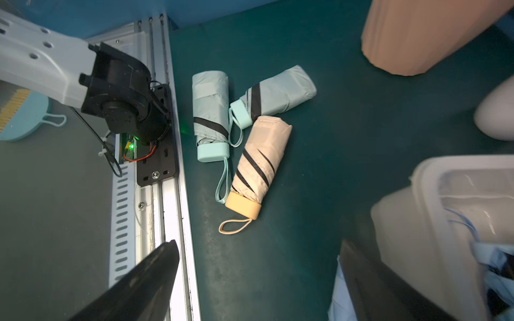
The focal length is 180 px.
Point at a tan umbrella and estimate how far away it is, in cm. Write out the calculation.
Location: (263, 152)
Edges: (233, 233), (276, 117)
Span in pixels = sqrt((276 - 233)**2 + (233 - 117)**2) = 124 px
Actual span ~ 19.0 cm
Distance = focal length * actual span / span in pixels = 180 * 19.0 / 124 = 27.6 cm
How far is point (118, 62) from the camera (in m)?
0.226
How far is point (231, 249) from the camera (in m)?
0.278
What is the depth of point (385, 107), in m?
0.346
